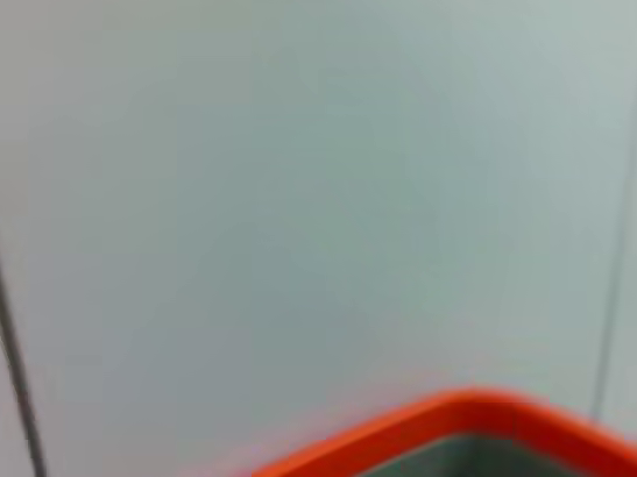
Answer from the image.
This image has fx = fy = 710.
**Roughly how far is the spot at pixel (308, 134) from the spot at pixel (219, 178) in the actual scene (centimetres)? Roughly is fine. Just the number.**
4

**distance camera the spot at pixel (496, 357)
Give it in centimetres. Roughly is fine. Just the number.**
42

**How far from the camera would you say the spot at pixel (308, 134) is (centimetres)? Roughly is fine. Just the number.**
29

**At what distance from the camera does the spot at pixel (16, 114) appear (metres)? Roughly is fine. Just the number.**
0.22

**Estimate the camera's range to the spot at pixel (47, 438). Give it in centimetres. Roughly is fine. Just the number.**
26

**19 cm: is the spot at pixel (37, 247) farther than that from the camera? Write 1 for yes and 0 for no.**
1

